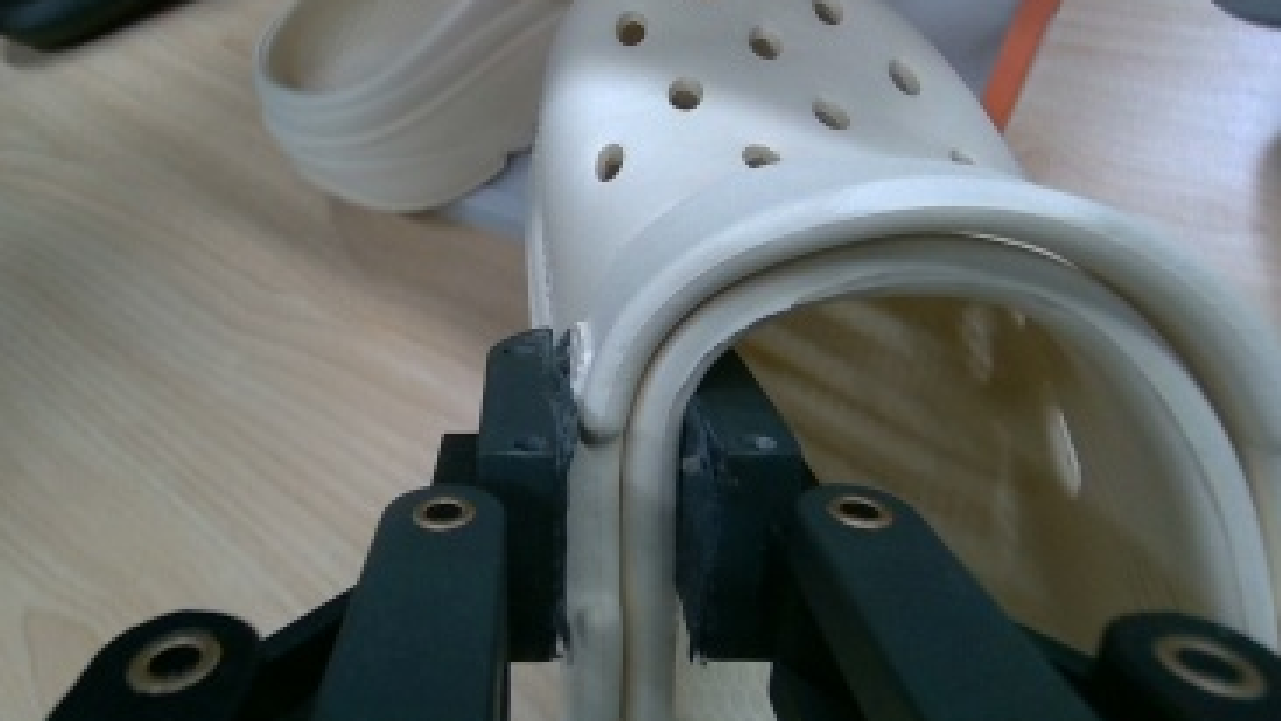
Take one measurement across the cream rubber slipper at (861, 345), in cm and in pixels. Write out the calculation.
Actual size ~ 8.3 cm
Endpoints: (570, 365), (1258, 320)
Size in the image = sqrt((1258 - 570)**2 + (365 - 320)**2) = 689 px
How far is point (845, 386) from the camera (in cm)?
19.1
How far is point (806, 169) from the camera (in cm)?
9.3
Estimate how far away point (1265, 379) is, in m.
0.091
